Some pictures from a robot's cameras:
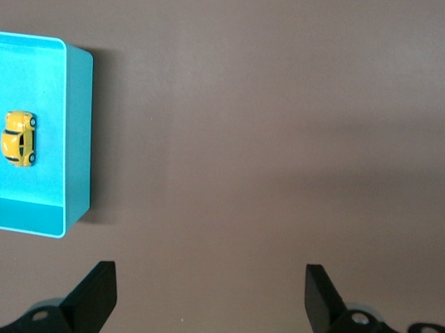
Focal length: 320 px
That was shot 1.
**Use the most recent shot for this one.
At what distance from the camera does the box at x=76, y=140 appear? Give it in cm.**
55.1

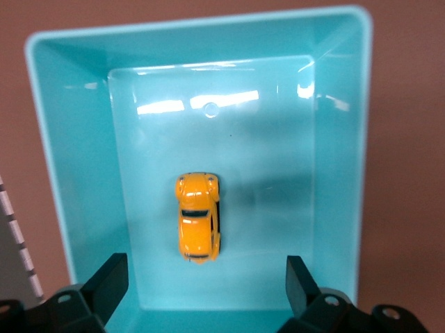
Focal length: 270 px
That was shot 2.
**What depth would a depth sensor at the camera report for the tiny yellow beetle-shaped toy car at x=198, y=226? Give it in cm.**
27.9

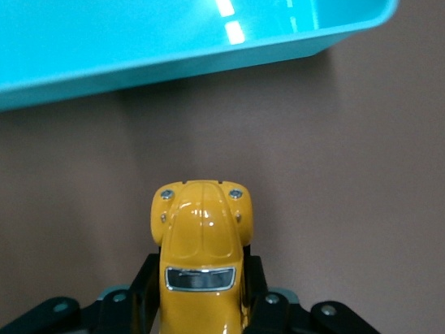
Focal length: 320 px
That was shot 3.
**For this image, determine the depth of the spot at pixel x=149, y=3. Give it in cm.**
25.9

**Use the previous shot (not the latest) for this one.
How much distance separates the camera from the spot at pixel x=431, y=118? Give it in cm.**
28.0

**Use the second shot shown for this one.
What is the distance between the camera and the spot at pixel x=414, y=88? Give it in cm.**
27.6

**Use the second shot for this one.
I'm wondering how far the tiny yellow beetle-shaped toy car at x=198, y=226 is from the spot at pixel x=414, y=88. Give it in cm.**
26.5

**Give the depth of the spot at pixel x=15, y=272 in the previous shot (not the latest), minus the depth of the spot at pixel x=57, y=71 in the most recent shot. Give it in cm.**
8.2

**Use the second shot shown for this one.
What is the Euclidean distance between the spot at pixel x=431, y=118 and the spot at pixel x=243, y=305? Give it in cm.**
30.3

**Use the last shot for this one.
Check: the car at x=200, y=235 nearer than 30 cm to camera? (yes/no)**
yes

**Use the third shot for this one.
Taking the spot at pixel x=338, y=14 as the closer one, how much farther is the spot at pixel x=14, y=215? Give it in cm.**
6.3

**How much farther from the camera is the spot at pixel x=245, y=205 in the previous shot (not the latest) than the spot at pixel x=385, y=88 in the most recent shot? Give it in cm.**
4.3

